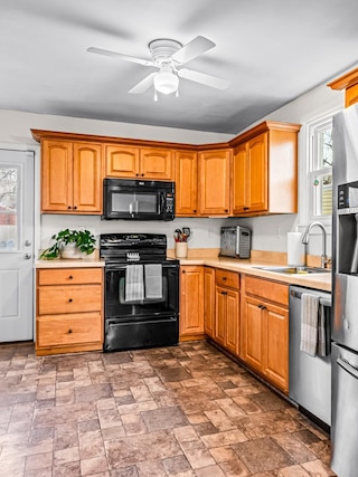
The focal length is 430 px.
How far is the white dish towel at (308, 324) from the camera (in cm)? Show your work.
Opposite edges: (310, 293), (309, 354)
Real span ≈ 36.6 cm
Apparent span = sqrt((310 - 309)^2 + (354 - 293)^2) = 61 px
Depth = focal length * real span / apparent span = 430 * 36.6 / 61 = 258.0 cm
